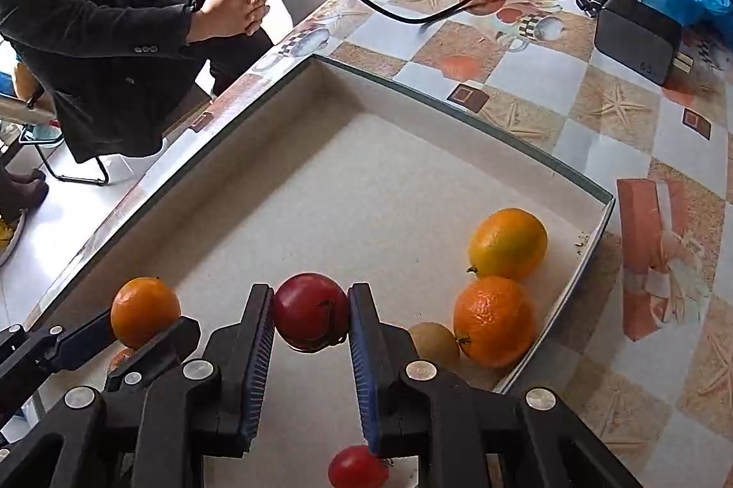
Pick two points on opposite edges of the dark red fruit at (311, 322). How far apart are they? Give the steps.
Physical size ≈ 2.4 cm
Edges: (311, 272), (311, 353)
Apparent size = 353 - 272 = 81 px
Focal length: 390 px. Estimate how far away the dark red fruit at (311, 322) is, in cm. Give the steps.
Depth = focal length · physical size / apparent size = 390 · 2.4 / 81 = 11.6 cm
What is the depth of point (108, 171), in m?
1.26
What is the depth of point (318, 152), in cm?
24.6
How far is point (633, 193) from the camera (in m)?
0.16
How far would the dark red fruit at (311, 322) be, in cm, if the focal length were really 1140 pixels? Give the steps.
Depth = focal length · physical size / apparent size = 1140 · 2.4 / 81 = 33.8 cm
